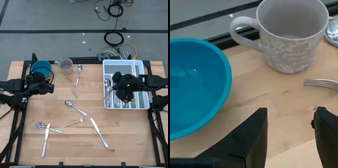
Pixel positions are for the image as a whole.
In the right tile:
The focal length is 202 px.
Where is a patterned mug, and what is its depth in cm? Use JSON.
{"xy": [291, 32], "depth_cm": 36.1}
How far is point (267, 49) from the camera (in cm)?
30.3
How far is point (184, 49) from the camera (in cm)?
29.8
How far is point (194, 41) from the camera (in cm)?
29.4
